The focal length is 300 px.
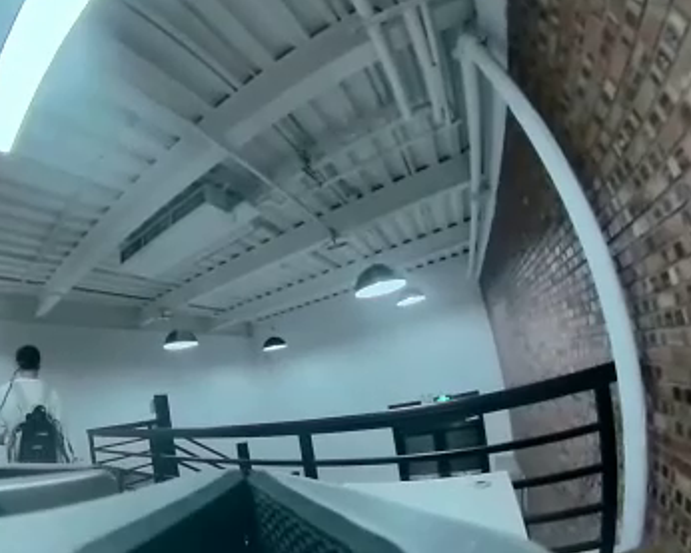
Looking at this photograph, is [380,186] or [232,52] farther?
[380,186]

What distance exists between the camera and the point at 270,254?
3.674 meters

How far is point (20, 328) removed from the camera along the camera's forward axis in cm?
258.0

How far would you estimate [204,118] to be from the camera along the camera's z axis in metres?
1.802

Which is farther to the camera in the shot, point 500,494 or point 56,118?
point 56,118

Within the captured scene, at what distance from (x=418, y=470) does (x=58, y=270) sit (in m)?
7.548

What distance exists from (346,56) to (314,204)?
1.903 metres

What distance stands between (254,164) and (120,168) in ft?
3.559

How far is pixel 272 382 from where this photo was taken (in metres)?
6.421

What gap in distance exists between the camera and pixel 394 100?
7.381 ft

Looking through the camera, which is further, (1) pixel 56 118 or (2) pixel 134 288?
(2) pixel 134 288

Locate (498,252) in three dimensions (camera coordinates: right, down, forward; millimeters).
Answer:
(1807, -303, 3655)

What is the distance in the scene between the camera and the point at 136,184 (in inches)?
79.17

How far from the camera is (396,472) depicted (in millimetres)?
6042

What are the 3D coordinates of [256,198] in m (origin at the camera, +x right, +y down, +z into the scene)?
(-0.712, -0.667, 2.449)

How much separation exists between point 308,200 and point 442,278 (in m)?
4.020

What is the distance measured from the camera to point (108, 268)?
9.933 feet

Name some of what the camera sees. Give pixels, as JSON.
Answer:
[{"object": "person", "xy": [30, 404]}]
